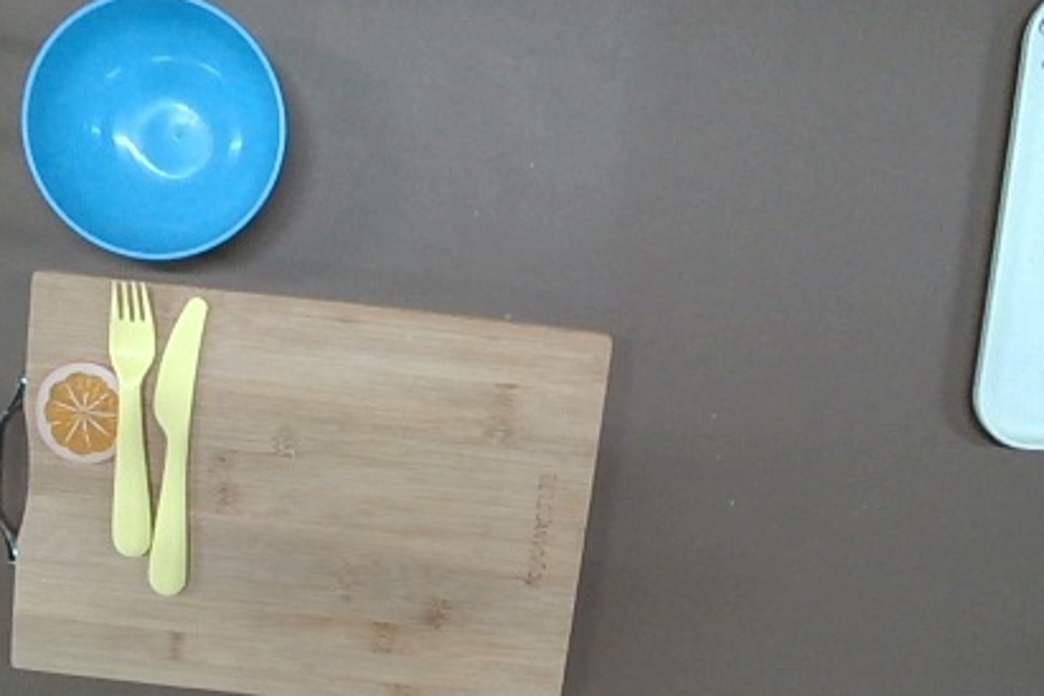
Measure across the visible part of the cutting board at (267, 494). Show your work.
True span ≈ 32.1 cm
Opposite edges: (30, 470), (583, 528)
Apparent span = √((583 − 30)² + (528 − 470)²) = 556 px
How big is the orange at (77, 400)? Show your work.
True span ≈ 5.7 cm
Opposite edges: (77, 361), (77, 461)
Apparent span = 461 − 361 = 100 px
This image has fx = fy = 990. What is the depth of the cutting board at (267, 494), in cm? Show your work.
Depth = focal length × true span ÷ apparent span = 990 × 32.1 ÷ 556 = 57.2 cm
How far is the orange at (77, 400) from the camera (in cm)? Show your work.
Depth = focal length × true span ÷ apparent span = 990 × 5.7 ÷ 100 = 56.4 cm
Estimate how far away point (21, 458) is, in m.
0.58
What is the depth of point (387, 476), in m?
0.57
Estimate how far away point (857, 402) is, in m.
0.58
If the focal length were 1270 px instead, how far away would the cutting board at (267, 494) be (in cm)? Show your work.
Depth = focal length × true span ÷ apparent span = 1270 × 32.1 ÷ 556 = 73.3 cm
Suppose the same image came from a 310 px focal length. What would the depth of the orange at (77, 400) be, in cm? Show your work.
Depth = focal length × true span ÷ apparent span = 310 × 5.7 ÷ 100 = 17.7 cm
